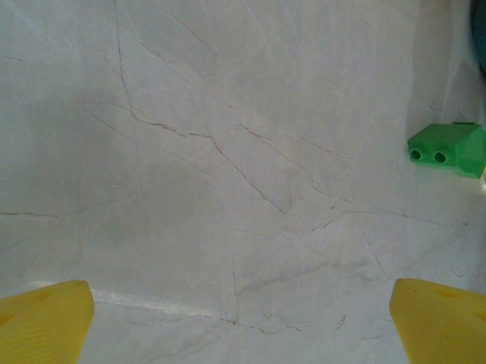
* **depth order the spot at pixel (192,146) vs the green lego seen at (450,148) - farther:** the green lego seen at (450,148)
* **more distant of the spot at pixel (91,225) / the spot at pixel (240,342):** the spot at pixel (240,342)
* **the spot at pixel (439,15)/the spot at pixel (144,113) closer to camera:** the spot at pixel (144,113)
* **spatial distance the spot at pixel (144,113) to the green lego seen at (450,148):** 7.1 in
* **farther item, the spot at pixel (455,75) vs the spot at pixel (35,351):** the spot at pixel (455,75)
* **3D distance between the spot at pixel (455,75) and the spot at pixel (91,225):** 10.1 in
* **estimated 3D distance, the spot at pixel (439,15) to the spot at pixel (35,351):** 10.5 in
